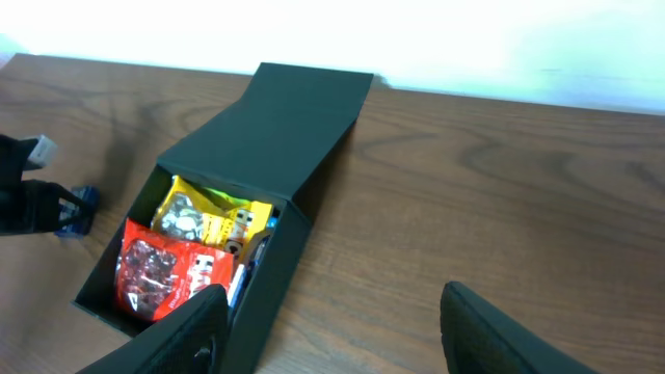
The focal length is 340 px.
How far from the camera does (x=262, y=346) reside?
368 millimetres

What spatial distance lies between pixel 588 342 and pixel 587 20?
12.40 inches

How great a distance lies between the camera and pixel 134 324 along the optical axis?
357 mm

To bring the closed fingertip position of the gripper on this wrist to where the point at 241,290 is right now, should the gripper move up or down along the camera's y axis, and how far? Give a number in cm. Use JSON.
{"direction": "down", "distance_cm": 7.0}

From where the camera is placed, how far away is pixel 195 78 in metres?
0.600

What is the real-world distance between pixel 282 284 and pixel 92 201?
35.7cm

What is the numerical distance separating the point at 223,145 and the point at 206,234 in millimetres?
119

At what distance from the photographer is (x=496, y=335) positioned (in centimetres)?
6.6

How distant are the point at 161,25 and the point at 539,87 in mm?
600

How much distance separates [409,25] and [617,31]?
0.213 meters

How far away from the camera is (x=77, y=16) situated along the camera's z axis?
2.095ft

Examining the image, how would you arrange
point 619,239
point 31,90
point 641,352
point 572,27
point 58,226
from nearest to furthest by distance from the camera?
point 641,352 → point 619,239 → point 572,27 → point 58,226 → point 31,90

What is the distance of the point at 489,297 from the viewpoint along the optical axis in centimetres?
33.5

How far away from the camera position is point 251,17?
1.614ft

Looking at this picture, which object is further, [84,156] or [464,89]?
[84,156]

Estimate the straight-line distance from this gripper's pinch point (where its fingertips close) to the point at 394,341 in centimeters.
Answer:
28.2

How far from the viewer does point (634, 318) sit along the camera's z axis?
0.982ft

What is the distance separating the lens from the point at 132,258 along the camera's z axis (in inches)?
14.73

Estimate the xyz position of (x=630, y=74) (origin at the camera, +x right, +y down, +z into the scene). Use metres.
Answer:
(0.339, -0.125, 0.376)

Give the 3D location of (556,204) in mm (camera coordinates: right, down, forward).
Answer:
(242, 20, 357)

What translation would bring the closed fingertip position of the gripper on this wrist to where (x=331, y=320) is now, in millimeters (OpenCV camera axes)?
(3, 111, 269)

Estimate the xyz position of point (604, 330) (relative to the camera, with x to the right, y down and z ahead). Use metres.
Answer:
(0.247, 0.131, 0.301)

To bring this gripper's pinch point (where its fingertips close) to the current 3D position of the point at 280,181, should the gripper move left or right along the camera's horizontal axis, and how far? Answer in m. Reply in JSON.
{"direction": "left", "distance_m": 0.054}

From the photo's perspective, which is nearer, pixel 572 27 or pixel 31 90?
pixel 572 27

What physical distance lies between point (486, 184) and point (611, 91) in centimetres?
19.4

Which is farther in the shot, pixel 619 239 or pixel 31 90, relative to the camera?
pixel 31 90

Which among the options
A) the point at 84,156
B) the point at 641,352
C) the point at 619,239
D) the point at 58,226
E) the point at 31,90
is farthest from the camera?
the point at 31,90
